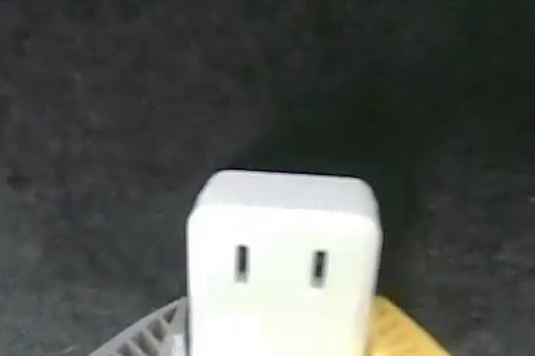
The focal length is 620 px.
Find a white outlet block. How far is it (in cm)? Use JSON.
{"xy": [281, 272], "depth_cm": 10.2}
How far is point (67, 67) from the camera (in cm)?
11.6
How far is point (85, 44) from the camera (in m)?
0.114
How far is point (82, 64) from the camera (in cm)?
11.5
